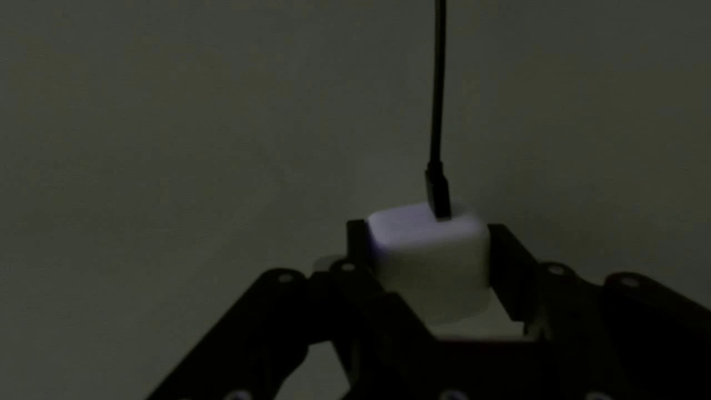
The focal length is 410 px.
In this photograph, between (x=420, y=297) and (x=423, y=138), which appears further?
(x=423, y=138)

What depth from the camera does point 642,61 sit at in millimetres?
169

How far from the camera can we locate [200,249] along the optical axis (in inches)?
7.72

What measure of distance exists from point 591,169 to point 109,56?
0.21 metres

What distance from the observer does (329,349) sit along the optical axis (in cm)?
23.2

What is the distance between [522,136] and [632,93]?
48 mm

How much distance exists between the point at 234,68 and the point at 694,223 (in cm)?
23.5

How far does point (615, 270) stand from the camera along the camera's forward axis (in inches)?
8.62

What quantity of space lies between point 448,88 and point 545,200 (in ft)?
0.25

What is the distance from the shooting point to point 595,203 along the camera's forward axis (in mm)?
199

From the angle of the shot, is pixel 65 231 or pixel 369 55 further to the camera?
pixel 65 231

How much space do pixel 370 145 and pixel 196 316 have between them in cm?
13.0

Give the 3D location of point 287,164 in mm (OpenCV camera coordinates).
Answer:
(-31, -16, 179)

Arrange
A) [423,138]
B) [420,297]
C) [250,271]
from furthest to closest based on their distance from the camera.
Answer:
[250,271] → [423,138] → [420,297]

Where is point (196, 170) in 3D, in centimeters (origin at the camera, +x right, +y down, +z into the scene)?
(-7.0, -1.4, 17.7)

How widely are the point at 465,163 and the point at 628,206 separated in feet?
0.29

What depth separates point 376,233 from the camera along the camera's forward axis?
149 millimetres

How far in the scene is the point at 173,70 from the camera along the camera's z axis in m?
0.16

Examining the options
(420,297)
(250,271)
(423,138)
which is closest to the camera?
(420,297)

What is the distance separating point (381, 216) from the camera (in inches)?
6.18

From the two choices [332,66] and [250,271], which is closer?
[332,66]

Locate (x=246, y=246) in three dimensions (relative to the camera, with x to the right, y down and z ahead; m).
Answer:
(-0.054, 0.022, 0.197)

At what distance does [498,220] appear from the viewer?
0.656 feet
